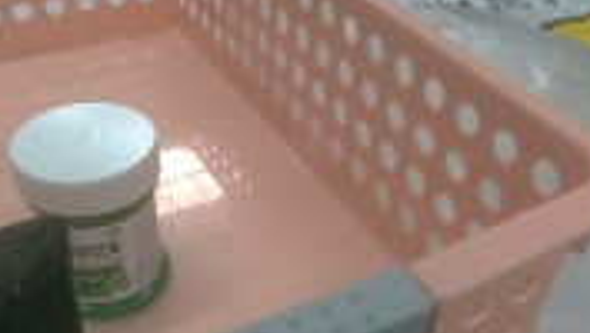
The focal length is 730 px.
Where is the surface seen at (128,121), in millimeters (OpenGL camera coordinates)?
(-49, 13, -217)

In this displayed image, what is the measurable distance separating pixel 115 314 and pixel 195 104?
125mm

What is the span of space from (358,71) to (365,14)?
0.02m

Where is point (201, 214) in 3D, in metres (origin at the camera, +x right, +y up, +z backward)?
(-0.034, -0.018, -0.268)

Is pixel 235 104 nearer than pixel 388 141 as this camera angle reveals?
No

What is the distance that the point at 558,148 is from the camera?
171mm

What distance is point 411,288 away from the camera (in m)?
0.13

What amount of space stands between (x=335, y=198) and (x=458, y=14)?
0.561 ft

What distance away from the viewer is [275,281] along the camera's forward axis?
0.24 m

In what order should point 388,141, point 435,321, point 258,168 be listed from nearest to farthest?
point 435,321
point 388,141
point 258,168

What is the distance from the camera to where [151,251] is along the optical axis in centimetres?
22.5

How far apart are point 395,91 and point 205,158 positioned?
98mm

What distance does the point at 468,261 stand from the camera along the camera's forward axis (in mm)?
133

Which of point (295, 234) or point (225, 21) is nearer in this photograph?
point (295, 234)

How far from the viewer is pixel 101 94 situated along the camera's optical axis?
13.06 inches

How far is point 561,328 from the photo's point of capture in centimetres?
22.9

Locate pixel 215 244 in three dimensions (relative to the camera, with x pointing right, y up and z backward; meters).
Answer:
(-0.028, -0.028, -0.255)

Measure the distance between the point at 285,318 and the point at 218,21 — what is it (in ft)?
0.79

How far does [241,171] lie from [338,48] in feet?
0.22

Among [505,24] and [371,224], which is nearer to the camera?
[371,224]

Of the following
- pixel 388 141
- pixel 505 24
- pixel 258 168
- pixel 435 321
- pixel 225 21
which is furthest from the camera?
pixel 505 24

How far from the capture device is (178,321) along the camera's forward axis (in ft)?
0.74

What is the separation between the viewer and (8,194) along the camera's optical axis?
0.902ft
